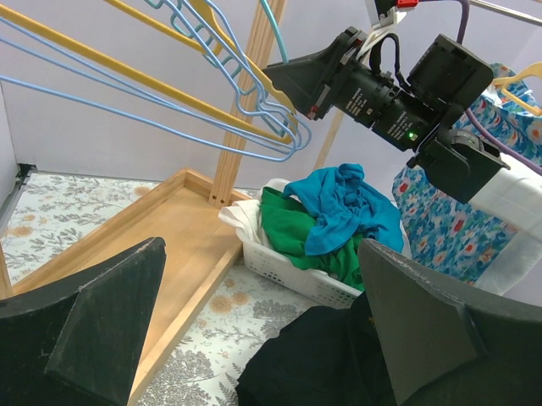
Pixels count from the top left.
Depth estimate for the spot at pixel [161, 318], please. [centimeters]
54.5 centimeters
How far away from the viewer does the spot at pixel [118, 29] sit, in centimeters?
64.5 centimeters
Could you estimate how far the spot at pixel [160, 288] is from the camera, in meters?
0.592 meters
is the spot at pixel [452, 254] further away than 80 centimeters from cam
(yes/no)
no
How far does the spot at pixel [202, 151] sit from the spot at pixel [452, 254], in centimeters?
60.8 centimeters
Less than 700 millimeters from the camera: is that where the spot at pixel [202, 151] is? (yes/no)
no
